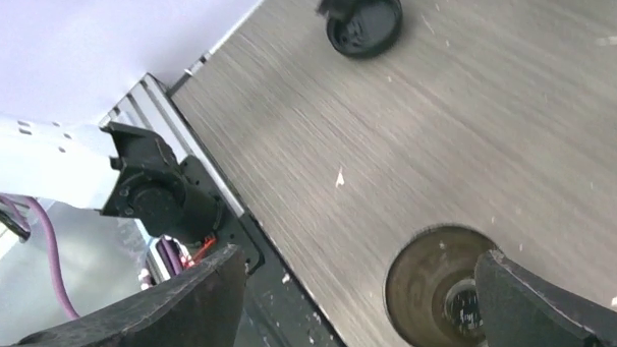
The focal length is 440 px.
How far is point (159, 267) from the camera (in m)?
0.531
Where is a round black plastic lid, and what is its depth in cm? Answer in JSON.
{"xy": [362, 36], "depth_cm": 51.9}
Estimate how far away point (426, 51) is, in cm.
48.7
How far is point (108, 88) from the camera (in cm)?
66.0
